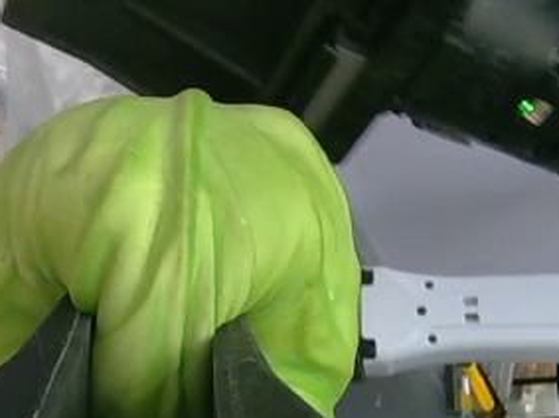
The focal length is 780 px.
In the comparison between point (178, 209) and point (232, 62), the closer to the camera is point (178, 209).
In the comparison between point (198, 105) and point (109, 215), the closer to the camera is point (109, 215).
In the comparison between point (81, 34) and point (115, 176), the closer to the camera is point (115, 176).
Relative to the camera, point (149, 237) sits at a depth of 13 centimetres.
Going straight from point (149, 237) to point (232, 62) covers 10 centimetres.
